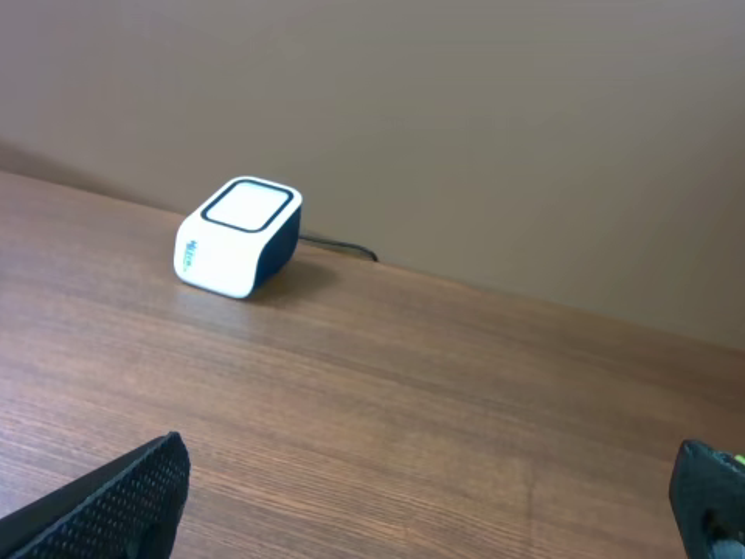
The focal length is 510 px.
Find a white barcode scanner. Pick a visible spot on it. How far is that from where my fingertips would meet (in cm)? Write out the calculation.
Where the fingertips would meet: pixel (429, 462), depth ≈ 9.5 cm
White barcode scanner: pixel (236, 238), depth ≈ 48.1 cm
Forward = object depth − fingertip depth = 48.1 − 9.5 = 38.6 cm
Right of the fingertips ≈ -18.5 cm
Down from the fingertips ≈ -7.2 cm
Distance = √(forward² + right² + down²) = √(38.6² + (-18.5)² + (-7.2)²) = 43.4 cm
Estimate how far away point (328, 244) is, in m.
0.649
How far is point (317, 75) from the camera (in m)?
0.565
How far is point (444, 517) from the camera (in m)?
0.315
